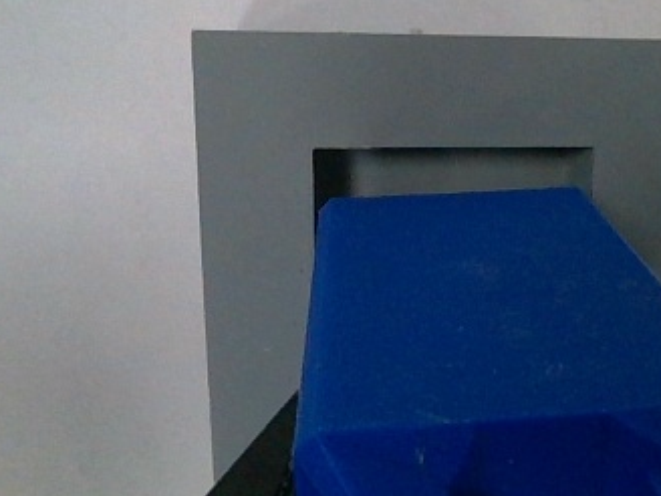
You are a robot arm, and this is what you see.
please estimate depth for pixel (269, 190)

138 mm

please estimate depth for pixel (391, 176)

146 mm

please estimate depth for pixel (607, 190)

141 mm

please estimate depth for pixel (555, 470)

71 mm

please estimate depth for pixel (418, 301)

92 mm

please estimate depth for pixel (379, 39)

134 mm

